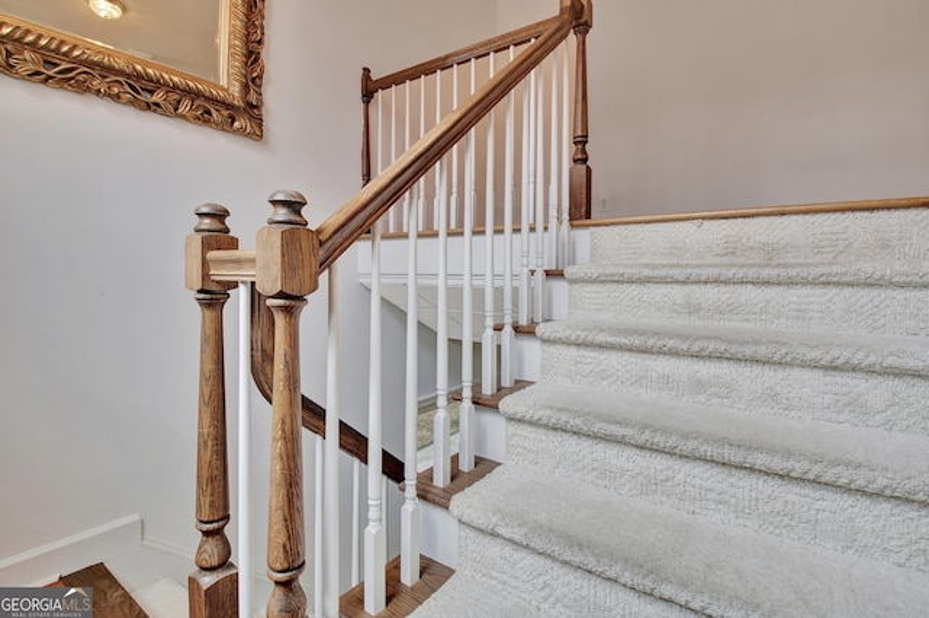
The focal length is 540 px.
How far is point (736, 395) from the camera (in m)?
1.376
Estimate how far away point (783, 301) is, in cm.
150.6
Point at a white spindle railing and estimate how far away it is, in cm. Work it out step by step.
Pixel: (410, 418)
Endpoints: (410, 192), (410, 583)
Span in pixels = 583 − 192 = 391 px
Physical span ≈ 93.3 cm
Distance = focal length × physical span ÷ span in pixels = 540 × 93.3 ÷ 391 = 128.9 cm
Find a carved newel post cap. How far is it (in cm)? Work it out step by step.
Pixel: (286, 250)
Endpoints: (285, 296), (288, 192)
Span in pixels = √((288 − 285)² + (296 − 192)²) = 104 px
Physical span ≈ 17.6 cm
Distance = focal length × physical span ÷ span in pixels = 540 × 17.6 ÷ 104 = 91.4 cm
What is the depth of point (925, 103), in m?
2.810
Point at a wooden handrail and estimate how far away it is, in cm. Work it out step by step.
Pixel: (456, 57)
Endpoints: (362, 89), (559, 18)
Span in pixels = √((559 − 362)² + (89 − 18)²) = 209 px
Physical span ≈ 95.4 cm
Distance = focal length × physical span ÷ span in pixels = 540 × 95.4 ÷ 209 = 246.5 cm
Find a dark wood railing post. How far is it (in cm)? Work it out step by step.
Pixel: (366, 125)
Endpoints: (365, 184), (366, 67)
Span in pixels = √((366 − 365)² + (184 − 67)²) = 117 px
Physical span ≈ 59.7 cm
Distance = focal length × physical span ÷ span in pixels = 540 × 59.7 ÷ 117 = 275.5 cm
